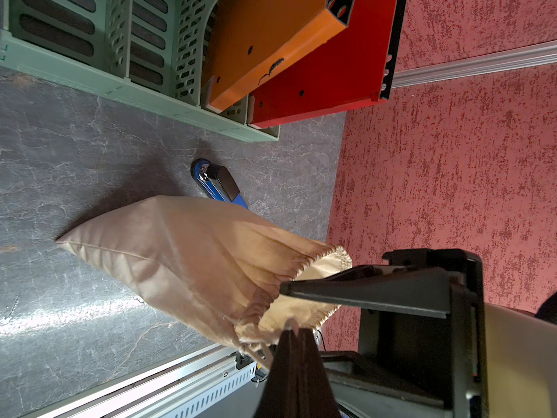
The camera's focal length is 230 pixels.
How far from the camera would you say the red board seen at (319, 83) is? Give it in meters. 0.277
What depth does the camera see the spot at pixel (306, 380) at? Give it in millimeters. 67
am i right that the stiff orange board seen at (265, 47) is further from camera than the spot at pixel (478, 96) no
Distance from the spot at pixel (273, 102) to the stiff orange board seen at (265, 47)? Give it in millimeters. 137
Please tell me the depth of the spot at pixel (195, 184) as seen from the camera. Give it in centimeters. 42.6
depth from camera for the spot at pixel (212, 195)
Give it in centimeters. 43.3
